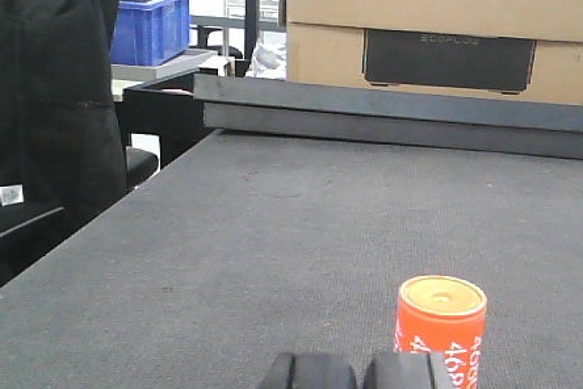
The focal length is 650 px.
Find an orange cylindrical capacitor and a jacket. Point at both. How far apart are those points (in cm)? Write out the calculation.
Orange cylindrical capacitor: at (441, 339), depth ≈ 32.5 cm
Jacket: at (24, 93), depth ≈ 92.0 cm
Offset across the image ≈ 54.9 cm
Depth offset = 92.0 - 32.5 = 59.5 cm
Straight-line distance = sqrt(offset across the image^2 + depth offset^2) = sqrt(54.9^2 + 59.5^2) = 81.0 cm
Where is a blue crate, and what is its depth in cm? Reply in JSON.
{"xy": [150, 24], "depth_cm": 138.4}
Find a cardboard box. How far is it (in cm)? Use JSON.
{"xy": [456, 9], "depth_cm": 93.6}
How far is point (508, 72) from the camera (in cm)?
97.0
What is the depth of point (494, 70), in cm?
96.9
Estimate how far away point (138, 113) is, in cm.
122.4
